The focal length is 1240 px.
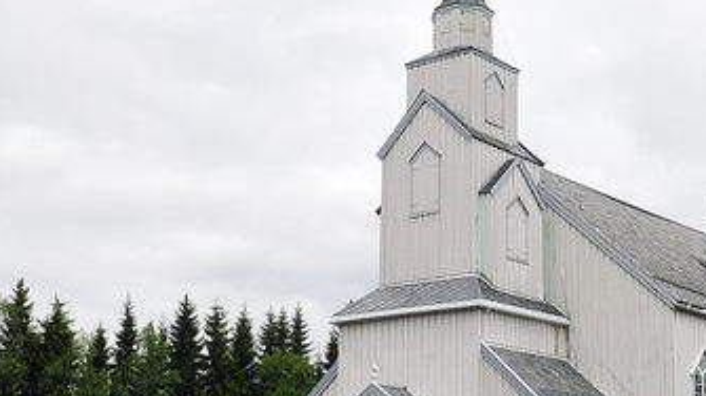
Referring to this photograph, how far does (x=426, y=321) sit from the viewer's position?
35499 millimetres

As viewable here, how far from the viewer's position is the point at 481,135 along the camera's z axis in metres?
37.4

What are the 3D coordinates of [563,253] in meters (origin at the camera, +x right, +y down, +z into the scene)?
(6.57, 1.74, 38.32)

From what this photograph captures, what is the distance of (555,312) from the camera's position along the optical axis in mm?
37532

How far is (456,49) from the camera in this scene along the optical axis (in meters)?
38.5

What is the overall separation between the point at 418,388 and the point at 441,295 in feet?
8.96

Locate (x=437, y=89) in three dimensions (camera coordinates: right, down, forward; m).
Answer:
(2.64, -3.36, 38.84)

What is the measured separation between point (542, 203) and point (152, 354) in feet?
141

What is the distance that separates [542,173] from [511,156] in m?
2.99

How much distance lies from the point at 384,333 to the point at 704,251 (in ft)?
54.7

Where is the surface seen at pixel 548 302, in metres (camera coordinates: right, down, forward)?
(6.09, 3.24, 38.15)

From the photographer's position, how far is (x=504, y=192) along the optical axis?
123 ft

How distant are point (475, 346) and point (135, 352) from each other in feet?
153

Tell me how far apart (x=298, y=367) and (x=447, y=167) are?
132ft

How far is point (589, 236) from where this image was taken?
38022 millimetres

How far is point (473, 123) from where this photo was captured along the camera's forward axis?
37826mm

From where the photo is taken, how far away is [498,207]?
36985 millimetres

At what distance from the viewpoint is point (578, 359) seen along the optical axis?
3761 centimetres
